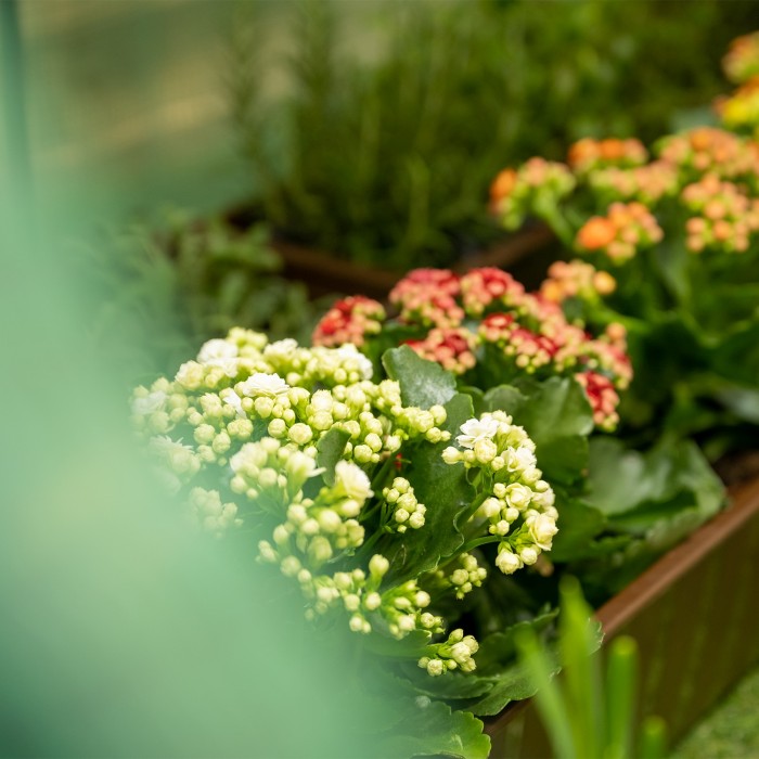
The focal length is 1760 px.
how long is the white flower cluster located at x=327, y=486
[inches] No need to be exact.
5 in
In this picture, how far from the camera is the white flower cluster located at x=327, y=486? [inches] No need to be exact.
22 in
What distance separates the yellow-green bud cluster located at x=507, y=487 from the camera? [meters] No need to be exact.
0.55 m
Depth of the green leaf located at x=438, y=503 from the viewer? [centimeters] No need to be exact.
57 cm
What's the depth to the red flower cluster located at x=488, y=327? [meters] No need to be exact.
0.64 m
